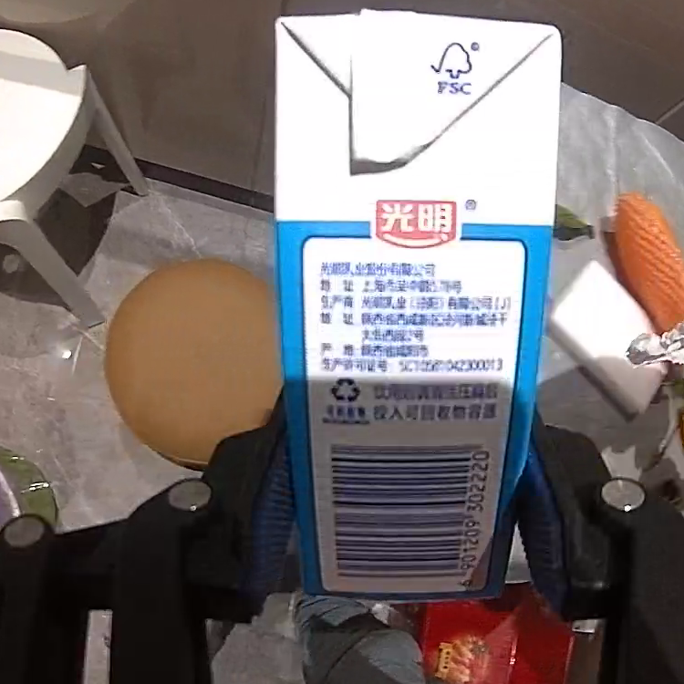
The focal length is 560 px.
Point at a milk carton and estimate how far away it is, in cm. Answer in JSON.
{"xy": [414, 127], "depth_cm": 7.1}
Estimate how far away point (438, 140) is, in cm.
7.2
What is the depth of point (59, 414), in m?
0.864
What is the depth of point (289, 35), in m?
0.067
